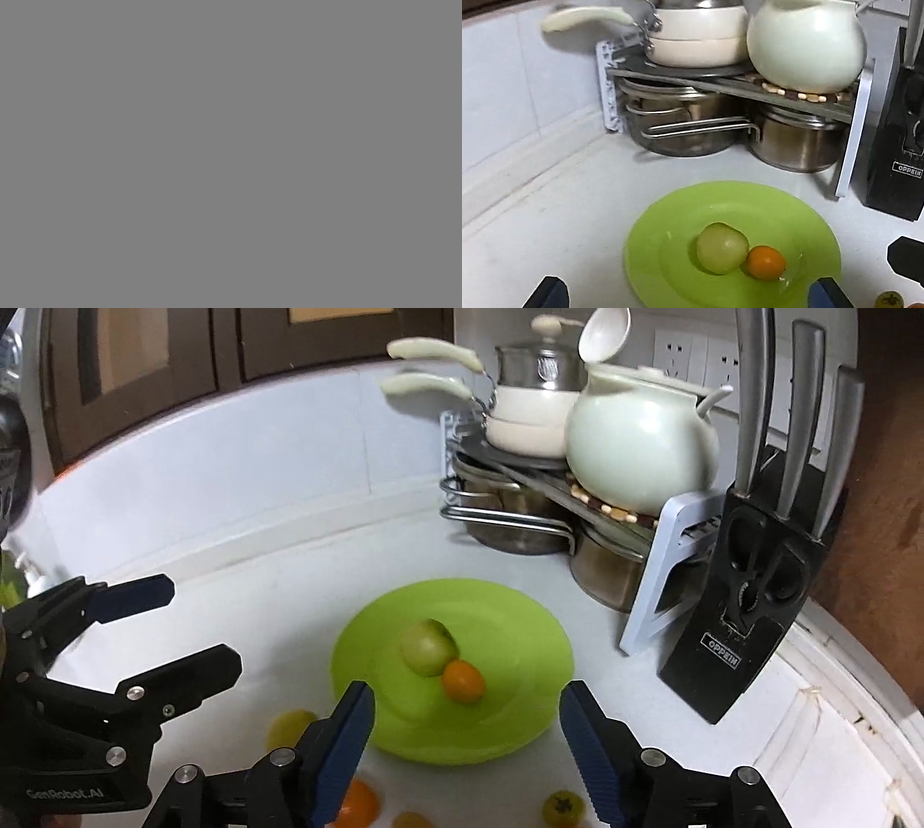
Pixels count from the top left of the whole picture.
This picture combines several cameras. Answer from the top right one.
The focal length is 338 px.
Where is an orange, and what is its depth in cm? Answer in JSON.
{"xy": [764, 261], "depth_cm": 30.0}
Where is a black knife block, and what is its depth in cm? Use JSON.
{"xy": [920, 141], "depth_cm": 33.1}
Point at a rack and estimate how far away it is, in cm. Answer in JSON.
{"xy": [736, 85], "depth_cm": 41.4}
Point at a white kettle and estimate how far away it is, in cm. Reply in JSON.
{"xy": [804, 42], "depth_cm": 33.1}
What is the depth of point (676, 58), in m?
0.446
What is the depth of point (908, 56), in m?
0.280
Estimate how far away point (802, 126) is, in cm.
42.3
